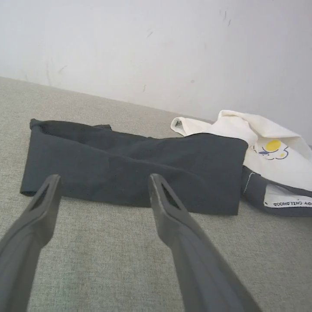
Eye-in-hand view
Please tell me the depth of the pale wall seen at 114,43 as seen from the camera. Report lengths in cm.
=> 50.2 cm
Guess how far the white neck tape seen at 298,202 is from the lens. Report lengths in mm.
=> 279 mm
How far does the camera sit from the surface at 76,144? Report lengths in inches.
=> 8.1 in
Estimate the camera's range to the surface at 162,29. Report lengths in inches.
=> 20.0 in
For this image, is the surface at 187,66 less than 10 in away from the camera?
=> No
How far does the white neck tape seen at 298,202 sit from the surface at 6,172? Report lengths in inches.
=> 12.6 in
